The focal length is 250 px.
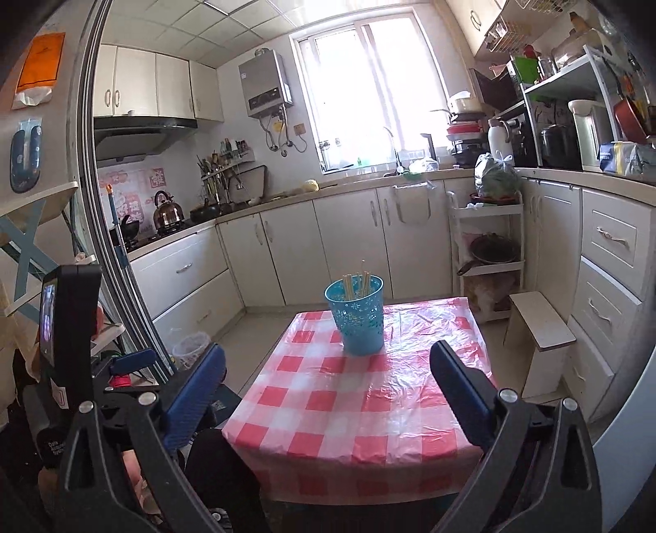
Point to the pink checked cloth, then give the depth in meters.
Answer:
(349,402), 0.443 meters

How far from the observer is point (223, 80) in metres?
1.689

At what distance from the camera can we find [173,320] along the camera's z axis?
122.5 cm

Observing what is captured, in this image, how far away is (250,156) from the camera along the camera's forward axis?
189.8 cm

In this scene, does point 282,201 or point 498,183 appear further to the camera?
point 282,201

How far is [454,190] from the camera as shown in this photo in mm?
1161

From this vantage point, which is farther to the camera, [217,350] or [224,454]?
[224,454]

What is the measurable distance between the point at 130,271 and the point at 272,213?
96.5 centimetres

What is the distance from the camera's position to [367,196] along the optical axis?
1319 millimetres

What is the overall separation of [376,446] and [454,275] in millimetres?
1174

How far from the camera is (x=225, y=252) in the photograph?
1727 mm

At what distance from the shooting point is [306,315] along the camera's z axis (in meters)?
0.804

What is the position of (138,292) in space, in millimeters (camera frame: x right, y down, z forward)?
(-694, 68, 728)

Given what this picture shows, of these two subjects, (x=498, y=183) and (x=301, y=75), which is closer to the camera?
(x=498, y=183)

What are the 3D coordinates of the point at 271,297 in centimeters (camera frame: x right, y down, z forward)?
(-40.5, 16.2, 176.8)

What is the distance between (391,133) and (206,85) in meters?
1.672

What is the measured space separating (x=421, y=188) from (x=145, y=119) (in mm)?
1674

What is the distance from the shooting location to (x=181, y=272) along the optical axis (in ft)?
4.361
